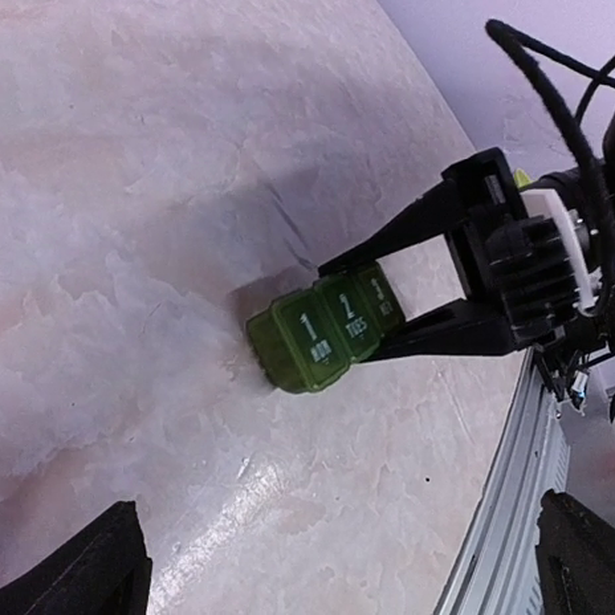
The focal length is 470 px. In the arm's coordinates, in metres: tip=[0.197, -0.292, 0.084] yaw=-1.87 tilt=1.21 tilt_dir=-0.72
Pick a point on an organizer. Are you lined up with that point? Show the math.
Organizer: pixel (321, 332)
Where the gripper would land if lowered straight down: (173, 535)
Error right in the picture ≈ 0.045 m
Error up in the picture ≈ 0.086 m
Picture right, in the arm's axes = (cos(yaw), sin(yaw)) = (cos(-1.87), sin(-1.87)) = (-0.295, -0.956)
Picture up, in the arm's axes = (-sin(yaw), cos(yaw)) = (0.956, -0.295)
Move = error right · picture right + error up · picture up = 0.045 · (-0.295, -0.956) + 0.086 · (0.956, -0.295) = (0.069, -0.068) m
New position = tip + move = (0.197, -0.292) + (0.069, -0.068) = (0.266, -0.360) m
Distance to move = √(0.069² + (-0.068)²) = 0.097 m
Lined up (within 0.02 m)? 0.097 ≥ 0.02, so no
